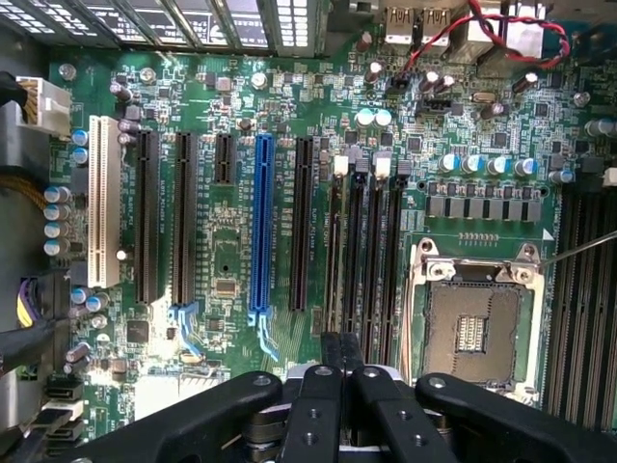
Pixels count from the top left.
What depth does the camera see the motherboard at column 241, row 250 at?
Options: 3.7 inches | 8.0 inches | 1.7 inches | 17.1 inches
8.0 inches
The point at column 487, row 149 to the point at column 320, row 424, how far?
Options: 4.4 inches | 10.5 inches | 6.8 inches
6.8 inches
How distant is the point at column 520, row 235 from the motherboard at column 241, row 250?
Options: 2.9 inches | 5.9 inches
5.9 inches
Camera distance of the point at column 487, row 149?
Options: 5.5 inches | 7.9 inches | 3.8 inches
7.9 inches
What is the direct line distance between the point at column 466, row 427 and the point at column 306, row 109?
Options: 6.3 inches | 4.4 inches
6.3 inches
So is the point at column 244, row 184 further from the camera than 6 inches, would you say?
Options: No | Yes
Yes
